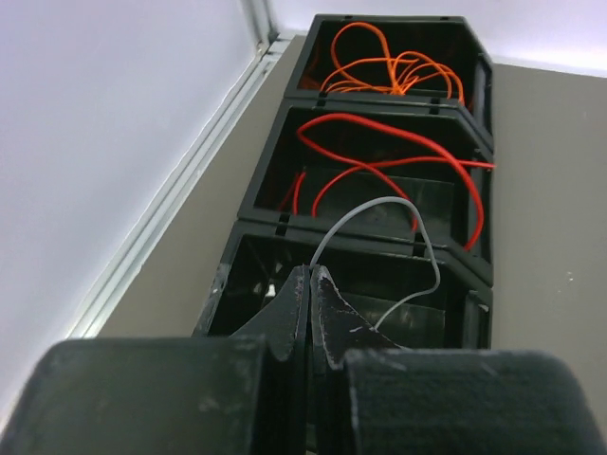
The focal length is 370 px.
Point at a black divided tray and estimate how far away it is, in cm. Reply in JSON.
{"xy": [448, 40], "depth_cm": 35.4}
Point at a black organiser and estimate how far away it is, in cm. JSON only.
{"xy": [374, 272], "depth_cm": 25.7}
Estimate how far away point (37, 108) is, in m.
0.290
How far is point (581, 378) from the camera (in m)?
0.249
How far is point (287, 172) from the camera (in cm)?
32.8
